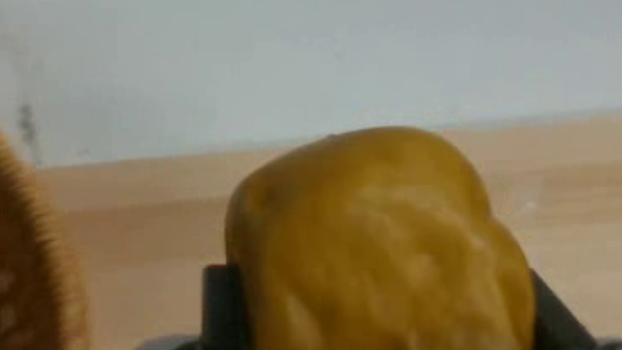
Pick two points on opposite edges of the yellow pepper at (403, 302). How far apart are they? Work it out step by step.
Real size: about 4.3 cm
Endpoints: (248, 309), (533, 297)
Apparent size = sqrt((533 - 248)^2 + (309 - 297)^2) = 285 px
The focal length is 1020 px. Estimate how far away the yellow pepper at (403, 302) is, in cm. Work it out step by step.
Depth = focal length * real size / apparent size = 1020 * 4.3 / 285 = 15.4 cm
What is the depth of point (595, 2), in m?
0.44
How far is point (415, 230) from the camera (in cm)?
15.9
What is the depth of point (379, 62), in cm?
42.8
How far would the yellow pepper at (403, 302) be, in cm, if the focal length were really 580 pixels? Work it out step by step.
Depth = focal length * real size / apparent size = 580 * 4.3 / 285 = 8.8 cm
